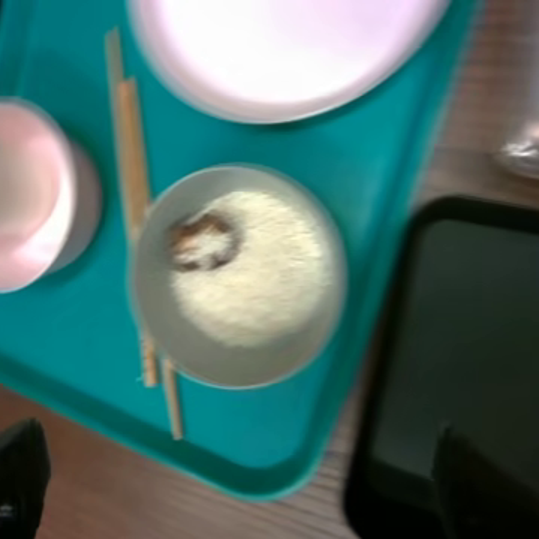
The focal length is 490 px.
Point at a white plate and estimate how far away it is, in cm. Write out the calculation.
Pixel: (267, 60)
Edges: (150, 61), (404, 61)
Apparent size = 404 − 150 = 254 px
Real size ≈ 14.7 cm
Distance = focal length × real size / apparent size = 490 × 14.7 / 254 = 28.4 cm
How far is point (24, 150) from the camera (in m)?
0.310
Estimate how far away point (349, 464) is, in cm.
29.1
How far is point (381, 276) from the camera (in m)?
0.268
